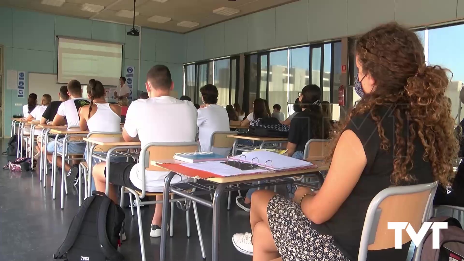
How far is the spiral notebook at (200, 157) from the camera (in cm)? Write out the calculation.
Edges: (173, 158), (225, 156)
Physical span ≈ 22.4 cm
Span in the image = √((225 − 173)² + (158 − 156)²) = 52 px
Focal length ≈ 370 px
Distance = focal length × physical span ÷ span in the image = 370 × 22.4 ÷ 52 = 159.4 cm
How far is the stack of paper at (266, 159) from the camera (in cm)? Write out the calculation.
Edges: (228, 158), (314, 165)
Physical span ≈ 34.6 cm
Span in the image = √((314 − 228)² + (165 − 158)²) = 86 px
Distance = focal length × physical span ÷ span in the image = 370 × 34.6 ÷ 86 = 148.9 cm
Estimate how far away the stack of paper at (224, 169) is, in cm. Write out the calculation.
Edges: (180, 164), (267, 171)
Physical span ≈ 32.4 cm
Span in the image = √((267 − 180)² + (171 − 164)²) = 87 px
Distance = focal length × physical span ÷ span in the image = 370 × 32.4 ÷ 87 = 137.8 cm
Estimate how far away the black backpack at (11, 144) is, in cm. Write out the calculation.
Edges: (15, 133), (12, 155)
Physical span ≈ 38.3 cm
Span in the image = √((15 − 12)² + (155 − 133)²) = 22 px
Distance = focal length × physical span ÷ span in the image = 370 × 38.3 ÷ 22 = 644.1 cm
